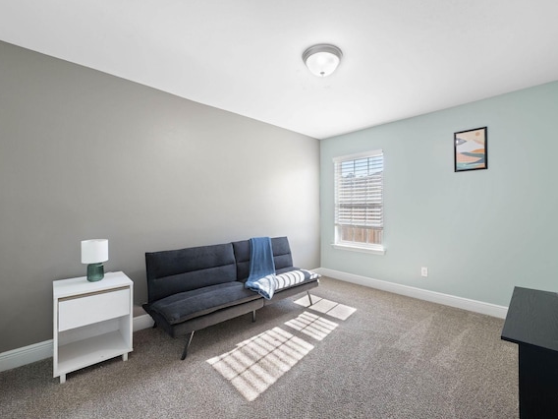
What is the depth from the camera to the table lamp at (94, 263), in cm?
215.8
